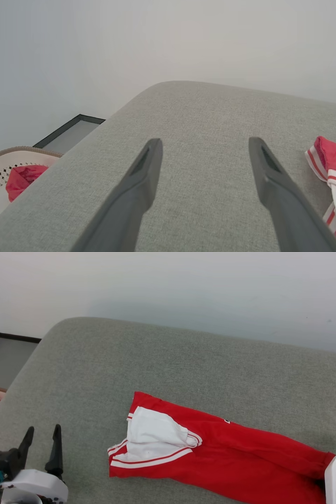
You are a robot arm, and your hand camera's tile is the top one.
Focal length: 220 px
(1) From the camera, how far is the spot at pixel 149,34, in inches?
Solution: 28.2 inches
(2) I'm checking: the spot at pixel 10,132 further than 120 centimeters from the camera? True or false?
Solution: False
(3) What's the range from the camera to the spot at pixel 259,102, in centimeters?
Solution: 40.1 centimeters
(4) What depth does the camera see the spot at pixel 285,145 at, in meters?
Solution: 0.290 meters
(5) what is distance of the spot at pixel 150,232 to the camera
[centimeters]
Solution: 22.8 centimeters
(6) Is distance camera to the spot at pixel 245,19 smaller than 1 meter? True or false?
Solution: True
